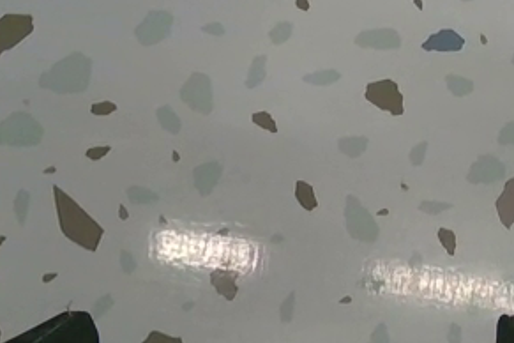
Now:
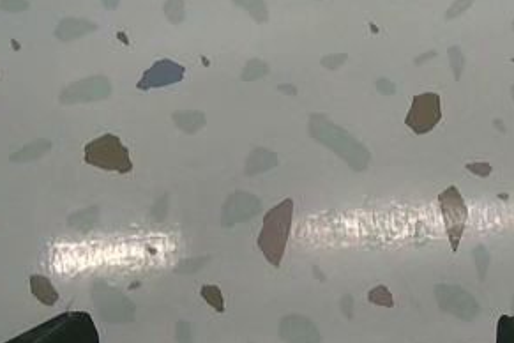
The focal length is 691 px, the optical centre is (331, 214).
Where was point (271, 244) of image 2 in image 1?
[506, 208]
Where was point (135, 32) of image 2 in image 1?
[429, 1]
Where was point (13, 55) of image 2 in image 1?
out of view
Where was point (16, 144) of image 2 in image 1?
[312, 68]
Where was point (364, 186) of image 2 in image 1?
out of view
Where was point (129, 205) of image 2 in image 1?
[393, 144]
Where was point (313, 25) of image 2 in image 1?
out of view
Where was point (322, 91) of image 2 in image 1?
out of view
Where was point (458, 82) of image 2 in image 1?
out of view
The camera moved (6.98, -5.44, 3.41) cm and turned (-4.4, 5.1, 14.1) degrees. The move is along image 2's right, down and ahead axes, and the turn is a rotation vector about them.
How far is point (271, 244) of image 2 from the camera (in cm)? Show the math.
Match in image 1: (506, 208)
Lens distortion: small
With the camera's turn undone = (506, 208) rotated by (4.4, -5.1, -14.1) degrees = (430, 121)
Disparity in x = 430 - 271 = 159 px
Pixels from centre = 430 - 331 = 99 px
Depth = (focal length * move right - pixels from centre * move ahead) / disparity = (691 * 6.98 - 99 * 3.41) / 159 = (4823.18 - 337.59) / 159 = 4485.59 / 159 = 28.2 cm
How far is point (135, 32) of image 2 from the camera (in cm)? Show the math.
Match in image 1: (429, 1)
Lens distortion: small
With the camera's turn undone = (429, 1) rotated by (4.4, -5.1, -14.1) degrees = (307, -67)
Disparity in x = 307 - 135 = 172 px
Pixels from centre = 307 - 331 = -24 px
Depth = (focal length * move right - pixels from centre * move ahead) / disparity = (691 * 6.98 - (-24) * 3.41) / 172 = (4823.18 - (-81.84)) / 172 = 4905.02 / 172 = 28.5 cm
